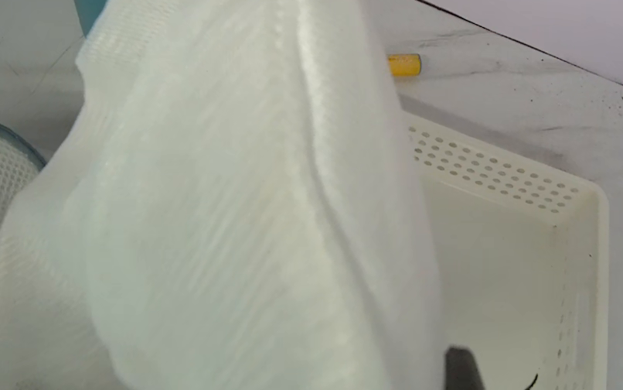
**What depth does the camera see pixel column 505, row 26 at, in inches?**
Somewhere near 25 inches.

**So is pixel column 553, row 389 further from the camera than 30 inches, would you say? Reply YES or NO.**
NO

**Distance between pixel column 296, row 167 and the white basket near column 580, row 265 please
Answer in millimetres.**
Roughly 483 millimetres in a straight line.

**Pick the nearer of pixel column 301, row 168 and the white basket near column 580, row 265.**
It's pixel column 301, row 168.

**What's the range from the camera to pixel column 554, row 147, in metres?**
Roughly 0.59 metres from the viewpoint.

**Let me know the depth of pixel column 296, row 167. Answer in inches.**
Around 3 inches.

